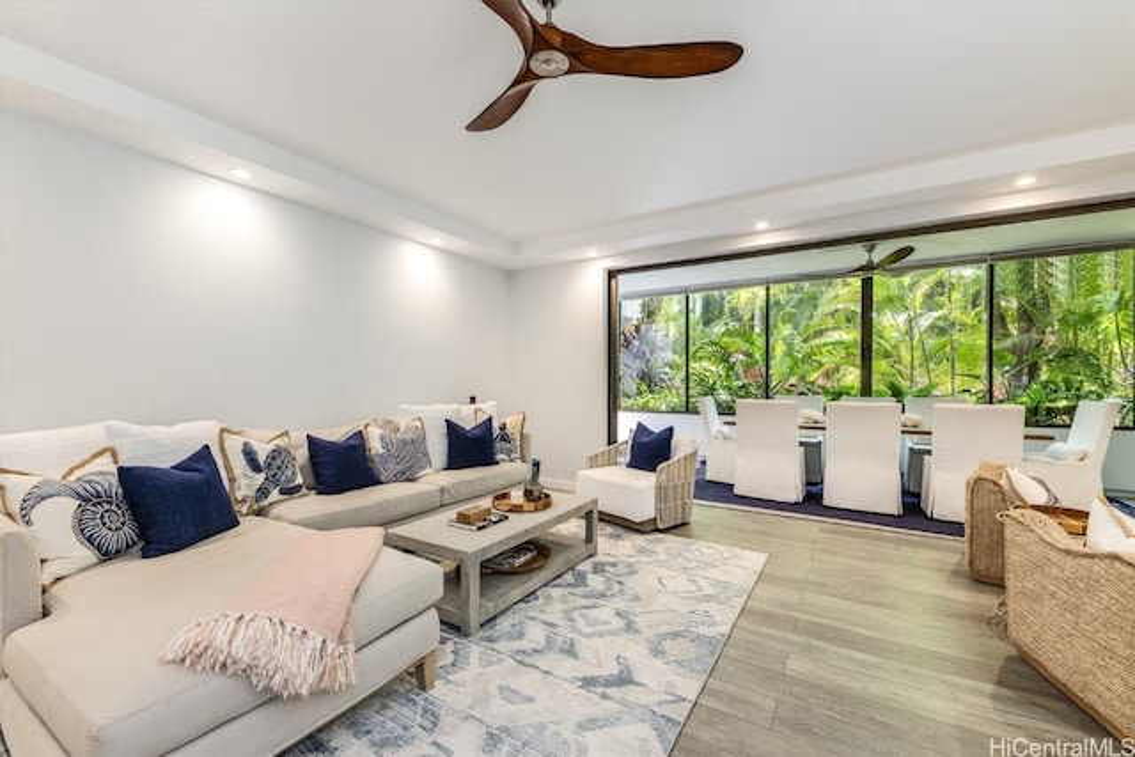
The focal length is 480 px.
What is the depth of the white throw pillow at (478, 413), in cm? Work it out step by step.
Edges: (459, 415), (499, 412)
Actual size ≈ 37.0 cm
Size in pixels = sqrt((499 - 459)^2 + (415 - 412)^2) = 40 px
Distance from the camera = focal length * actual size / size in pixels = 480 * 37.0 / 40 = 444.0 cm
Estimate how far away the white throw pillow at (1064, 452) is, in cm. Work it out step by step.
Edges: (1045, 450), (1087, 452)
Actual size ≈ 34.6 cm
Size in pixels = sqrt((1087 - 1045)^2 + (452 - 450)^2) = 42 px
Distance from the camera = focal length * actual size / size in pixels = 480 * 34.6 / 42 = 395.4 cm
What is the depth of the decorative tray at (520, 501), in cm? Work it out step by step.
Edges: (491, 501), (552, 501)
Actual size ≈ 37.7 cm
Size in pixels = 552 - 491 = 61 px
Distance from the camera = focal length * actual size / size in pixels = 480 * 37.7 / 61 = 296.7 cm
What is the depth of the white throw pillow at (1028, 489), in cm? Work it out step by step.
Edges: (1004, 477), (1059, 503)
Actual size ≈ 32.6 cm
Size in pixels = sqrt((1059 - 1004)^2 + (503 - 477)^2) = 61 px
Distance from the camera = focal length * actual size / size in pixels = 480 * 32.6 / 61 = 256.5 cm
